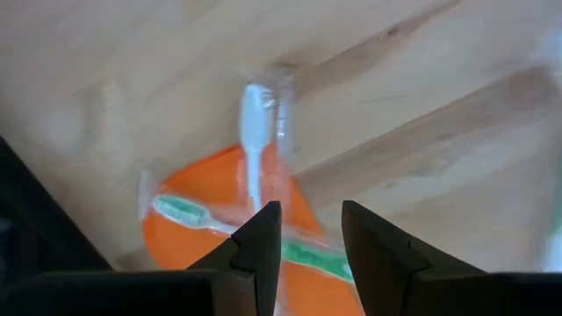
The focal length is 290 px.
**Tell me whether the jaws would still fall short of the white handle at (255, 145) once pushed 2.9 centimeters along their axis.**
yes

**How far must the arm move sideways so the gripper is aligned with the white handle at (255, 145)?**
Best guess: 0.025 meters left.

